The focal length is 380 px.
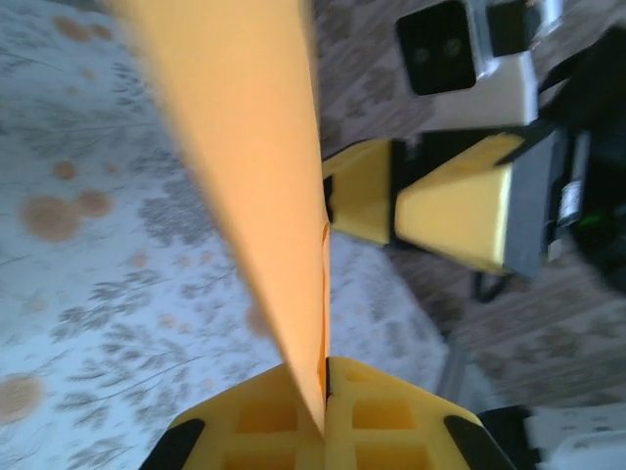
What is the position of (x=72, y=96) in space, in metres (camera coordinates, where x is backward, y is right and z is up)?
(-0.396, -0.256, 0.146)

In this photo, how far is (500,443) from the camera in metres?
0.418

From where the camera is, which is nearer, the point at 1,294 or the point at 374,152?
the point at 374,152

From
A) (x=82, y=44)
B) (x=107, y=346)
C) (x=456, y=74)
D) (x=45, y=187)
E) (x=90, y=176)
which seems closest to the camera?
(x=456, y=74)

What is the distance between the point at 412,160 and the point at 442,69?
47mm

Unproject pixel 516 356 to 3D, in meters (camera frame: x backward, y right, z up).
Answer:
(-0.710, 0.377, -0.228)

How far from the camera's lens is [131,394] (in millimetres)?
293

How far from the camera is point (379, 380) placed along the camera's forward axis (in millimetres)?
76

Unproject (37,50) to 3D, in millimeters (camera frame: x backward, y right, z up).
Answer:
(-393, -291, 193)

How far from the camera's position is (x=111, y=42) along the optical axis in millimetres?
480

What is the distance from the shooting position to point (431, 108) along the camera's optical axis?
0.666 metres

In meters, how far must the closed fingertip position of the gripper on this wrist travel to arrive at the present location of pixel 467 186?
0.075

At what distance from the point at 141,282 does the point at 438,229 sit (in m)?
0.300

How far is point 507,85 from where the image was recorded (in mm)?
176

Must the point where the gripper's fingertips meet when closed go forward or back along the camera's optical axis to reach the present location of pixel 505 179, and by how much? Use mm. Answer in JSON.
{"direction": "forward", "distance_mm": 27}

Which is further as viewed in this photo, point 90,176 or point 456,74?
point 90,176

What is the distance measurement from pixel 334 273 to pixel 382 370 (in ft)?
0.504

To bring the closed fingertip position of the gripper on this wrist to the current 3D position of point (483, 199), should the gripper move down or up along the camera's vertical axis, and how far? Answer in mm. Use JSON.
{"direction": "up", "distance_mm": 46}

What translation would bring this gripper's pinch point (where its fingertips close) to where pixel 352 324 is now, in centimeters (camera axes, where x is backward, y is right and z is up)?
(-44.7, 5.0, -9.2)

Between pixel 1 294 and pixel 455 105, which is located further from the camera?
pixel 1 294

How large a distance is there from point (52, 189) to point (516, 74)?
36.1 cm

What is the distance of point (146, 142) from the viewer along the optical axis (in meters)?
0.438

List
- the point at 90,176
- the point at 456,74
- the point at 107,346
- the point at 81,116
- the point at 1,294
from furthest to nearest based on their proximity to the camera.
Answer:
the point at 81,116, the point at 90,176, the point at 107,346, the point at 1,294, the point at 456,74

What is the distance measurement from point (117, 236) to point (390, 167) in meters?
0.273

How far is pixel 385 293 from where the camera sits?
2.140 ft

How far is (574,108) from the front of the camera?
8.00 inches

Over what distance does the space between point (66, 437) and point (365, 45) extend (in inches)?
27.55
